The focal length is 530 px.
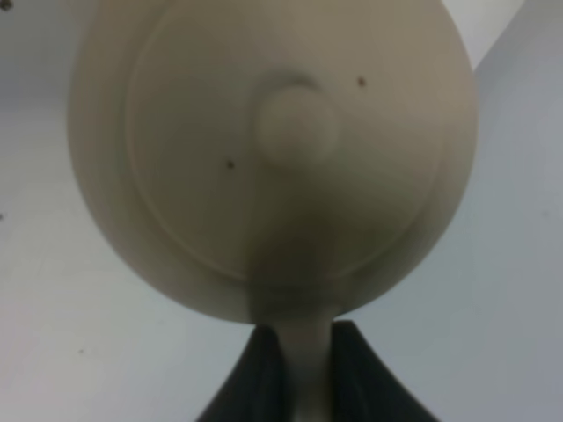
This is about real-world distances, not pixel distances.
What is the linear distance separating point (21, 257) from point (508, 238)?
378 millimetres

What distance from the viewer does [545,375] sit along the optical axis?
0.554 meters

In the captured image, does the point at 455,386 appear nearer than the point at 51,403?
No

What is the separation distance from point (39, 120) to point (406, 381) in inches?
17.07

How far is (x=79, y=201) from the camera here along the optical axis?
243 millimetres

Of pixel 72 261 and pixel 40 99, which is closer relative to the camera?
pixel 40 99

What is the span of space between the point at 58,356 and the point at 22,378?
0.022m

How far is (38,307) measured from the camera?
0.912 ft

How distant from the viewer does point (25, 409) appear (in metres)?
0.342

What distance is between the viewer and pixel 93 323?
0.325 m

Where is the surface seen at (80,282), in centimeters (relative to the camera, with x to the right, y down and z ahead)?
(-10.8, 3.8, 28.8)

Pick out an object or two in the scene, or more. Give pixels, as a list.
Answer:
- brown teapot [274, 149]

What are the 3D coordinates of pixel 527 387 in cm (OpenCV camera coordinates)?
(25.1, 18.1, 55.7)

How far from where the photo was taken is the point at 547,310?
0.505 m

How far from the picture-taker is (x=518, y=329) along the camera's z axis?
511 mm

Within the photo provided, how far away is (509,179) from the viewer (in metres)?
0.428

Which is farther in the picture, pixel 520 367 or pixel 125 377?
pixel 520 367

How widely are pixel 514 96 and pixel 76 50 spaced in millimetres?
316
